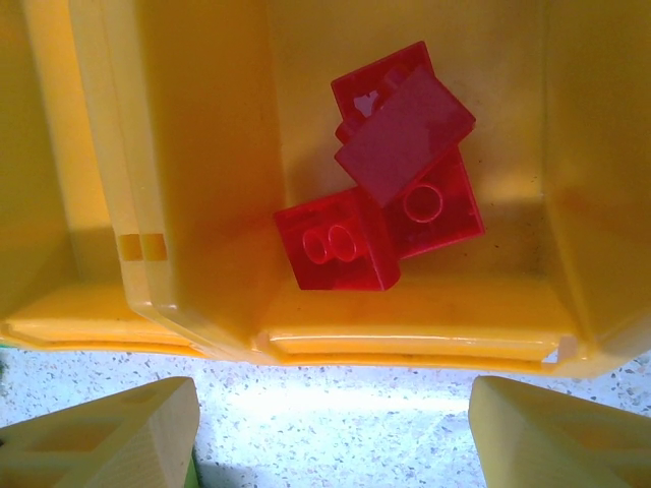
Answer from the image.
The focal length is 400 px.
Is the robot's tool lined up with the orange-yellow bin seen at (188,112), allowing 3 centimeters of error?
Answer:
no
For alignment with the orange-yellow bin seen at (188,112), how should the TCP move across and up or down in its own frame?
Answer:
left 0.038 meters, then up 0.058 meters
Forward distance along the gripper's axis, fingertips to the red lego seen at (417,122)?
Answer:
0.033 meters
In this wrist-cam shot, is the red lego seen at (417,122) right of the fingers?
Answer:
yes
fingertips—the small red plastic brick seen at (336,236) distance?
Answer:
0.053 meters
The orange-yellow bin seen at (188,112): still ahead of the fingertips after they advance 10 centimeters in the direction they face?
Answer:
no
